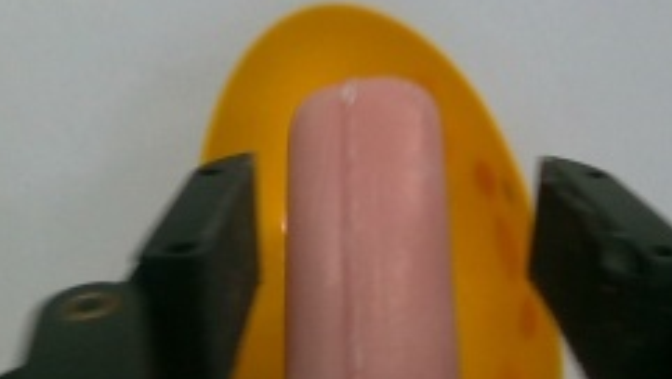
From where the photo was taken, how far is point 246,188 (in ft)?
0.323

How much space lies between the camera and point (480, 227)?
145 mm

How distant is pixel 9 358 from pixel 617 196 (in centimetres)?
16.7

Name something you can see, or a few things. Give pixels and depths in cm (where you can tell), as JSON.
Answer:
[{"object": "pink sausage", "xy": [372, 302]}, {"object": "dish", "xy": [492, 229], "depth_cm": 14.2}]

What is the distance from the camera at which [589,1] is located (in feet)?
0.707

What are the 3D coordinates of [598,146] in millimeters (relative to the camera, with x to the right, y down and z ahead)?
(85, -14, 194)

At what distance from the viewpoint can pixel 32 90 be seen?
207 millimetres

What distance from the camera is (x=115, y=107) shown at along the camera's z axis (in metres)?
0.204

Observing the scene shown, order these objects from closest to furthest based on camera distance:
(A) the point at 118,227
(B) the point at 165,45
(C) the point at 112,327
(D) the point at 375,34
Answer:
1. (C) the point at 112,327
2. (D) the point at 375,34
3. (A) the point at 118,227
4. (B) the point at 165,45

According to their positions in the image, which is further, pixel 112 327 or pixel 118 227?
pixel 118 227

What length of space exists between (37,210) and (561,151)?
16.7 centimetres

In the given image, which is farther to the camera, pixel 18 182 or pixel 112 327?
pixel 18 182

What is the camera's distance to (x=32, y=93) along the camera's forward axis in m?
0.206

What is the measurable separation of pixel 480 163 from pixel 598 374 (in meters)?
0.068

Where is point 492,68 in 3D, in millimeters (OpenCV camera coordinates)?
(53, -41, 206)

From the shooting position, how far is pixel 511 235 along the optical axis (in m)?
0.137

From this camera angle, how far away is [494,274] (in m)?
0.140

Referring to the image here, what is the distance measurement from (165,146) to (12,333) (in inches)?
2.81
